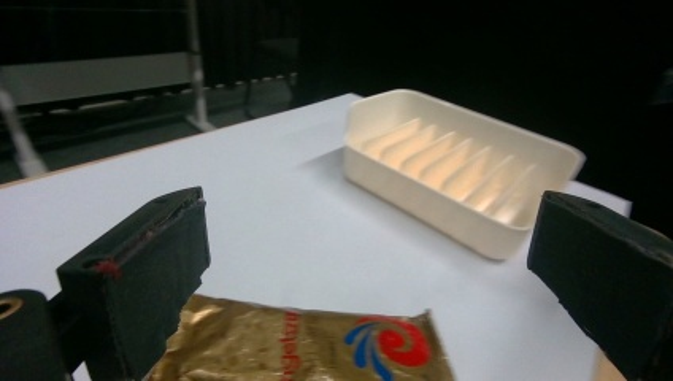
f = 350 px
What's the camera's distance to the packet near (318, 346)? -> 0.216 m
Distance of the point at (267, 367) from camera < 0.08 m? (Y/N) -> N
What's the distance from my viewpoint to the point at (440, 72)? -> 1.047 m
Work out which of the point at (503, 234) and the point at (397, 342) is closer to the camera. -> the point at (397, 342)
